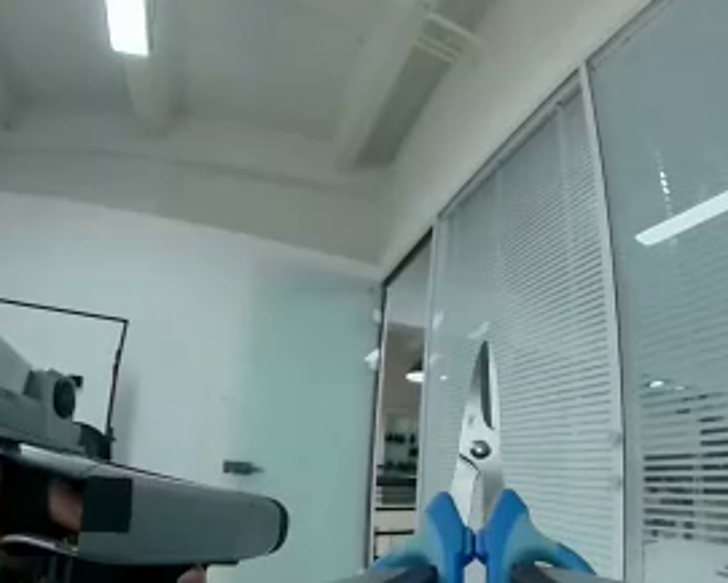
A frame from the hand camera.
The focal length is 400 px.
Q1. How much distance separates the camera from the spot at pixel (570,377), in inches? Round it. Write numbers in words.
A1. Thirty-five inches

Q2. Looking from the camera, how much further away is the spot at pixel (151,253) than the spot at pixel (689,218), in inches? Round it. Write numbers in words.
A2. Seventy-five inches

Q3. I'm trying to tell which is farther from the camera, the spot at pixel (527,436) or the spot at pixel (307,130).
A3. The spot at pixel (307,130)

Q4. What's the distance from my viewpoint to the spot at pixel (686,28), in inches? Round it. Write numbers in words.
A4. Thirty inches

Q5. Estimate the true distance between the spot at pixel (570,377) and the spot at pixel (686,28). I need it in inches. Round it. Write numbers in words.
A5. Thirty-nine inches

